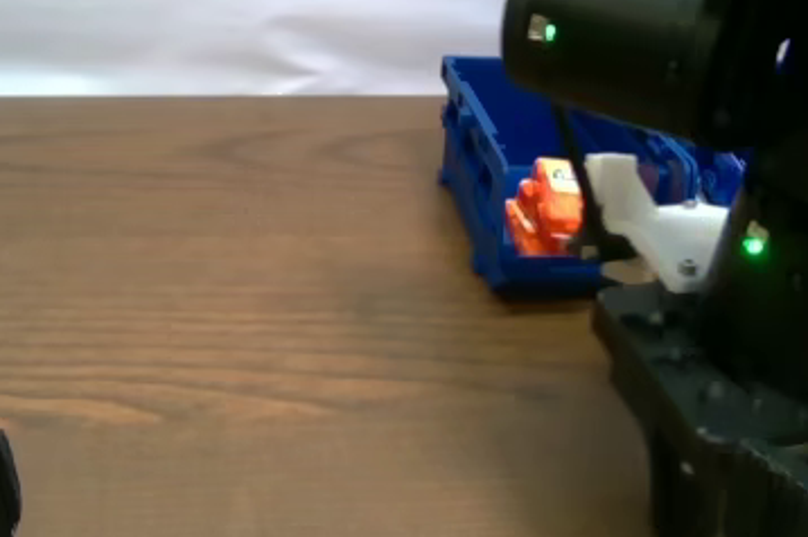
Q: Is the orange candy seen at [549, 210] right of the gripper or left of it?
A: Right.
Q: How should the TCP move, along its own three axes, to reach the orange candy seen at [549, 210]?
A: Right by 0.087 m, down by 0.102 m, forward by 0.289 m.
